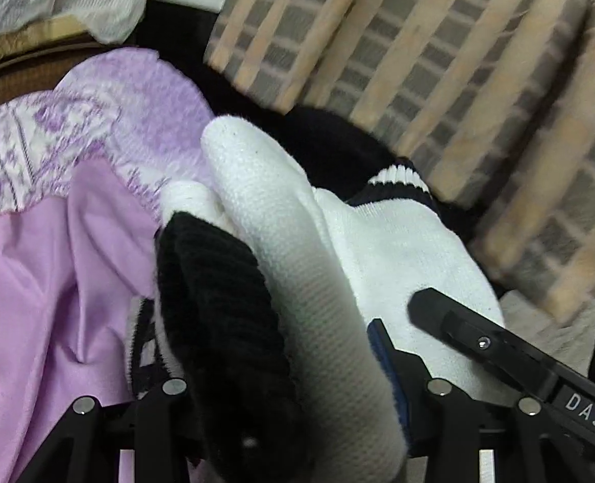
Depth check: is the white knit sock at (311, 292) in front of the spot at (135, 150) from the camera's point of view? Yes
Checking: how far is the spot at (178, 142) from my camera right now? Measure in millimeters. 330 mm
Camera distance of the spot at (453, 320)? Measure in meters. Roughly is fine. 0.12 m
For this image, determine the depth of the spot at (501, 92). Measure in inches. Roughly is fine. 9 in
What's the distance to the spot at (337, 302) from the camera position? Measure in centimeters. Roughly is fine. 9 cm
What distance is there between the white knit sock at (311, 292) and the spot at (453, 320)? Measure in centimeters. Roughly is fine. 7 cm
